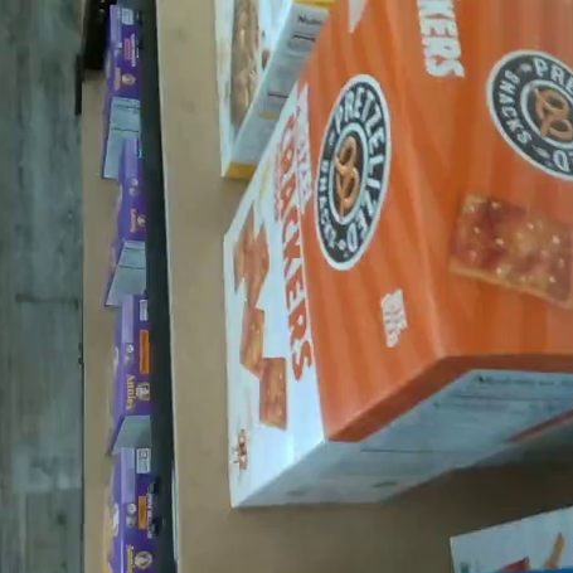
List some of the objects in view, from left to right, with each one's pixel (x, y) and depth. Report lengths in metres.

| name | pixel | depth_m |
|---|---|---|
| purple box | [121, 110] | 0.947 |
| purple box | [127, 255] | 0.902 |
| purple box | [131, 407] | 0.796 |
| white yellow box | [263, 45] | 0.333 |

